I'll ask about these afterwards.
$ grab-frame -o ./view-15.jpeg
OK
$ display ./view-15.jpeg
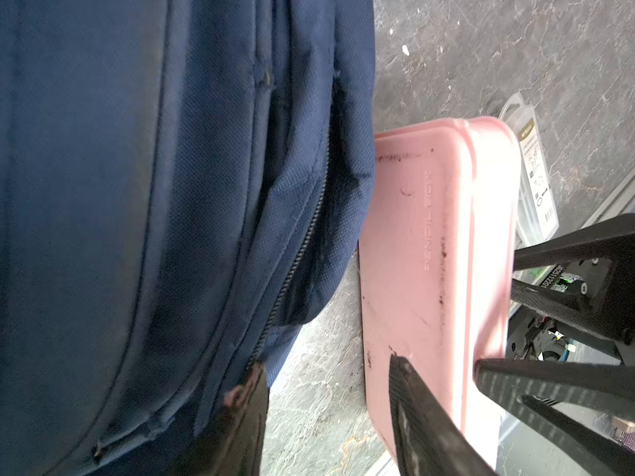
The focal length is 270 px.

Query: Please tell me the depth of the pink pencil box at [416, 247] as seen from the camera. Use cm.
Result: 11.7 cm
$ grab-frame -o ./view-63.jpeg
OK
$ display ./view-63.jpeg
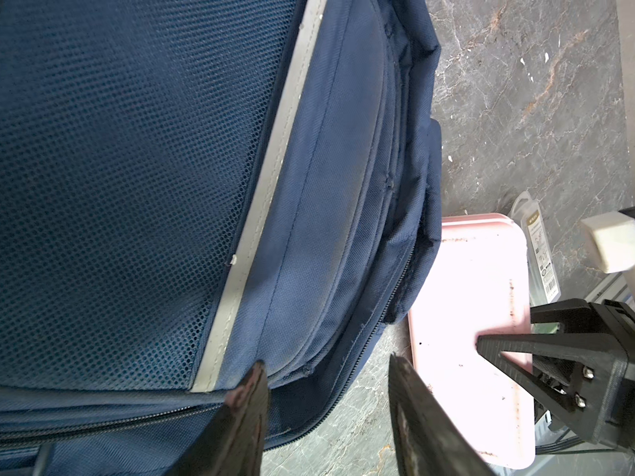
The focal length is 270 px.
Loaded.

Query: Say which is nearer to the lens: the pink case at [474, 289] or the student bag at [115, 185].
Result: the student bag
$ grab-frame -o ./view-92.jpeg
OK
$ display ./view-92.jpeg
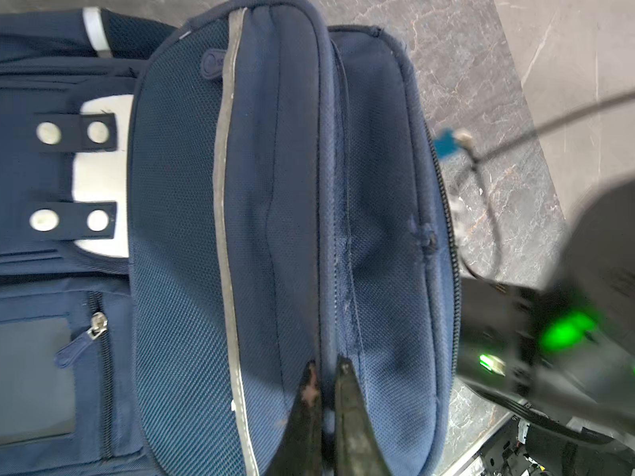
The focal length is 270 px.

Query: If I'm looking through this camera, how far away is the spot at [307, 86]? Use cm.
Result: 10.1 cm
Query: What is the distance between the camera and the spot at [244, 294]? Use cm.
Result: 12.4 cm
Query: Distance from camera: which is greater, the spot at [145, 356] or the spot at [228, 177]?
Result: the spot at [145, 356]
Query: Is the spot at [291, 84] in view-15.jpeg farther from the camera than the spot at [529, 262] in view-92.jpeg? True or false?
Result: false
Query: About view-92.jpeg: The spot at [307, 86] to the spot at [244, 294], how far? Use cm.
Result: 8.7 cm
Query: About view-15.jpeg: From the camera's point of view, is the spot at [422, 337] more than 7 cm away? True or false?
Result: true
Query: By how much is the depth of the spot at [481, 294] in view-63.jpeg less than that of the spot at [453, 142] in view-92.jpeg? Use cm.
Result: 22.4 cm
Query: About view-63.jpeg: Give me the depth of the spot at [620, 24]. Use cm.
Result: 35.2 cm
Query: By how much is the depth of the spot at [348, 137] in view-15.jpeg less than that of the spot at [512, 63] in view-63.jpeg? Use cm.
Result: 17.6 cm
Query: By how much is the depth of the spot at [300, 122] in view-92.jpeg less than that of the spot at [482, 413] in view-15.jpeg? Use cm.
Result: 2.3 cm
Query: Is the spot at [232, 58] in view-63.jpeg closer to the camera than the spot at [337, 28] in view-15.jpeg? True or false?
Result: false
